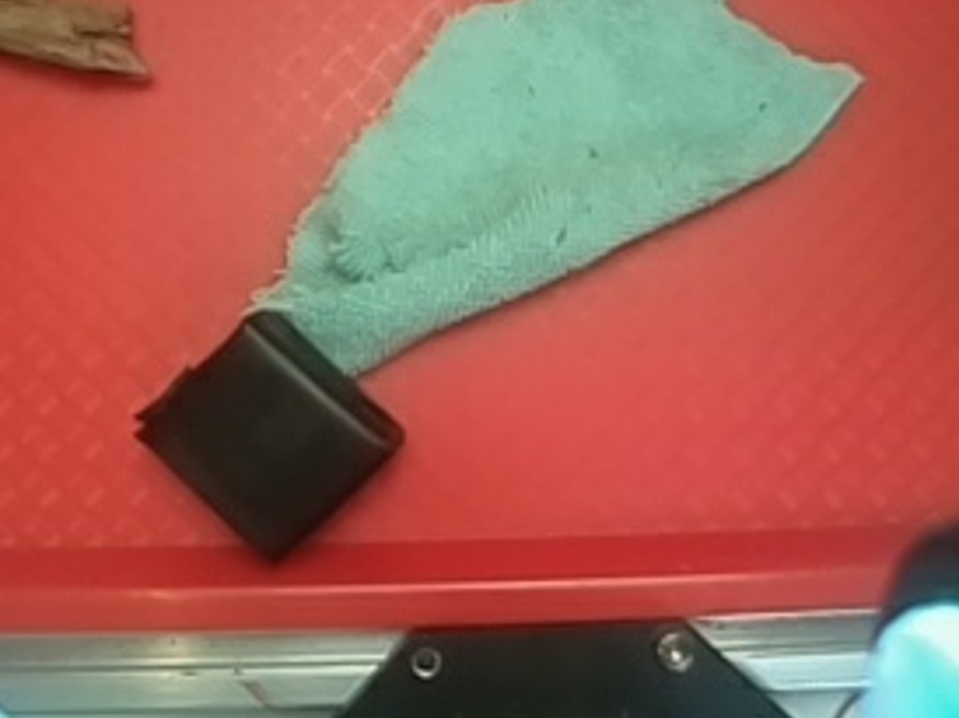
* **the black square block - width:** 5 cm.
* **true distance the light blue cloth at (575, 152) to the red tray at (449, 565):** 11 cm.
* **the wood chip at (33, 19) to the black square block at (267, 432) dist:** 12 cm.
